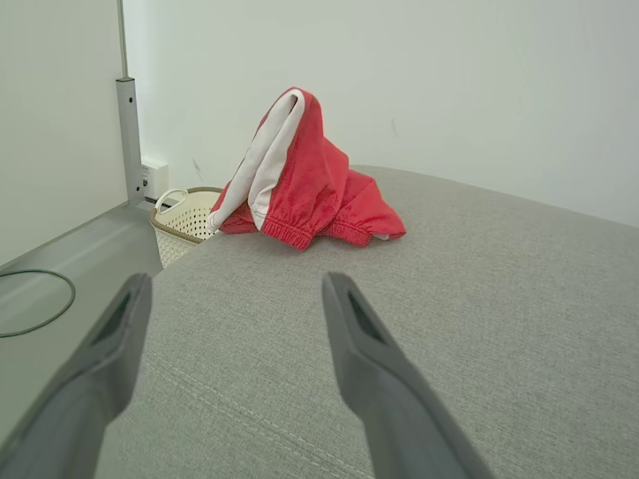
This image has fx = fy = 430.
Prompt: which of the spot at pixel (101, 72) and the spot at pixel (268, 379) does the camera see from farther away
Response: The spot at pixel (101, 72)

Prompt: which of the spot at pixel (139, 21) and the spot at pixel (603, 146) does the camera see from farther away
Response: The spot at pixel (139, 21)

Prompt: which of the spot at pixel (375, 207) and the spot at pixel (27, 210) does the camera see from farther away
Response: The spot at pixel (27, 210)

Prompt: How much distance separates the camera from the spot at pixel (425, 71) in centimeters?
Response: Approx. 71.2 centimetres

